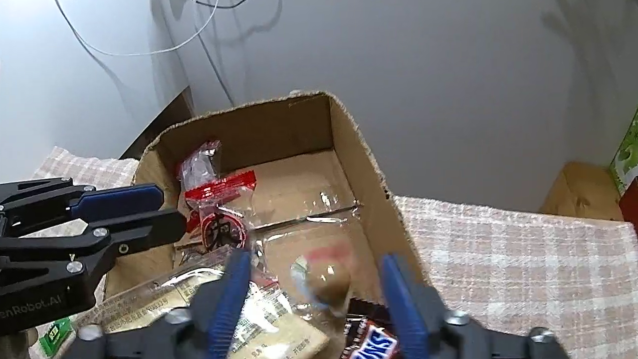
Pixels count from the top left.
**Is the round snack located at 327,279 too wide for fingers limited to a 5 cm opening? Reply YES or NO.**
NO

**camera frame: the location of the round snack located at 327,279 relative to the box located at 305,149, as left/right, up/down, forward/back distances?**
right: 1.6 cm, down: 8.6 cm, back: 10.4 cm

